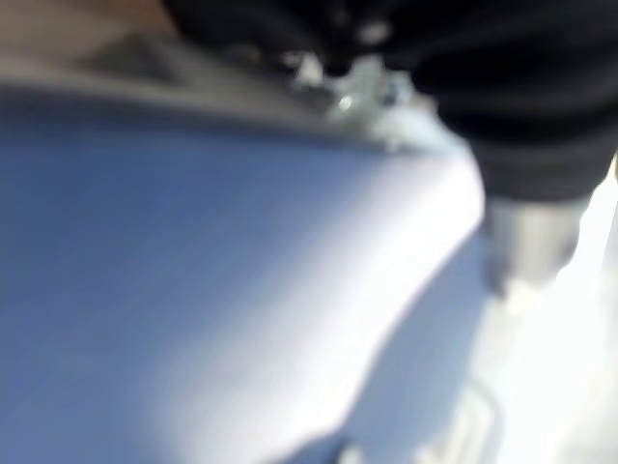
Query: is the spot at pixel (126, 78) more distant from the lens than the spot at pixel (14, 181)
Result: yes
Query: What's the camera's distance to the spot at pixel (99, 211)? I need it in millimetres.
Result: Its depth is about 99 millimetres.
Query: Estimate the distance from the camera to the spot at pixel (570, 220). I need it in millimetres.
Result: The camera is 176 millimetres from the spot at pixel (570, 220).
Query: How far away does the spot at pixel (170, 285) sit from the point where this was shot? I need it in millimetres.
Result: I'd estimate 113 millimetres.
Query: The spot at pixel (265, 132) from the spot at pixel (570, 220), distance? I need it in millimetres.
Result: Looks like 180 millimetres.
